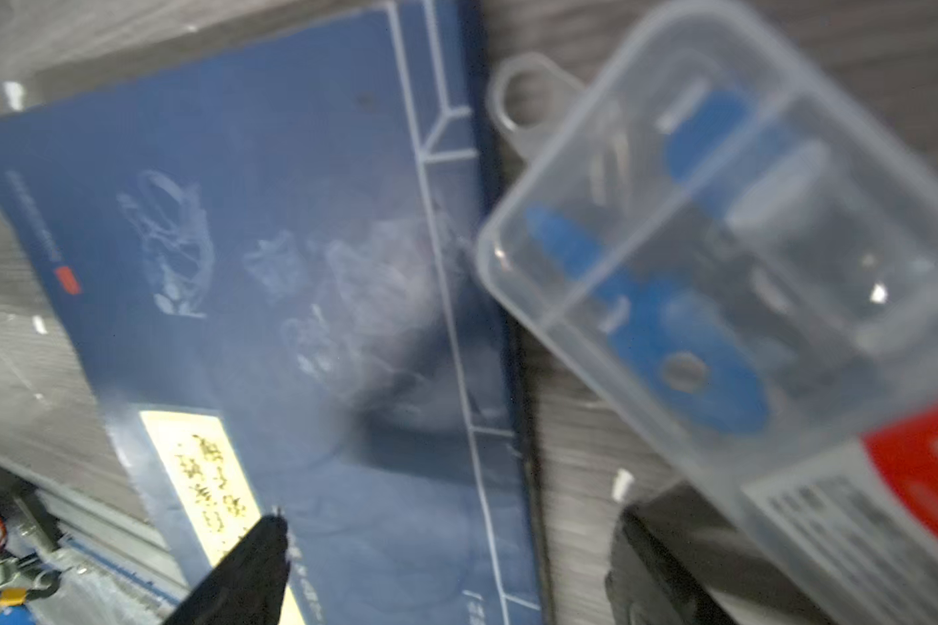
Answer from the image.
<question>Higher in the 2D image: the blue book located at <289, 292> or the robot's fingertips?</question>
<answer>The blue book located at <289, 292></answer>
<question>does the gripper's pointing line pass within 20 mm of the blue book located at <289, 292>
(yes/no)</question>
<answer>No</answer>
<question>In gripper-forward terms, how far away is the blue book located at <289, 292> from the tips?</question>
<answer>20 mm</answer>
